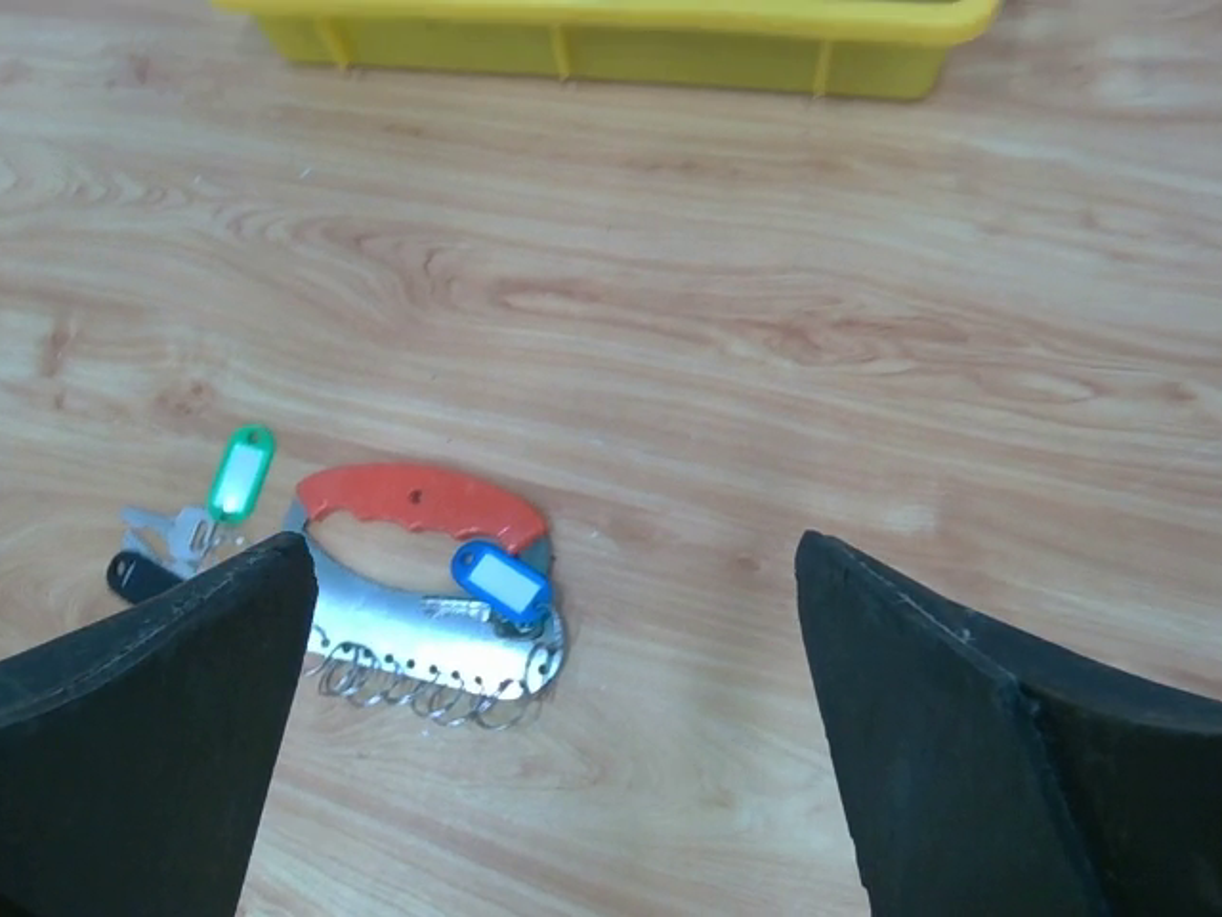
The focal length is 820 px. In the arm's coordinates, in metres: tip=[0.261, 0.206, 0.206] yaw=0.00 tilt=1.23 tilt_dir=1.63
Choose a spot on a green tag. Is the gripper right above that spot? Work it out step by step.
Green tag: pixel (251, 447)
Going straight down, the gripper lands at: (629, 660)
Gap right in the image: about -0.173 m
Gap up in the image: about 0.100 m
Image right, in the arm's axes = (cos(yaw), sin(yaw)) = (cos(0.00), sin(0.00)) = (1.000, 0.000)
Image up, in the arm's axes = (-sin(yaw), cos(yaw)) = (0.000, 1.000)
Move = gap right * image right + gap up * image up = -0.173 * (1.000, 0.000) + 0.100 * (0.000, 1.000) = (-0.173, 0.100) m
Target = tip + move = (0.261, 0.206) + (-0.173, 0.100) = (0.088, 0.306) m
Distance to move = sqrt((-0.173)^2 + 0.100^2) = 0.200 m
Lined up (within 0.02 m)? 0.200 >= 0.02, so no
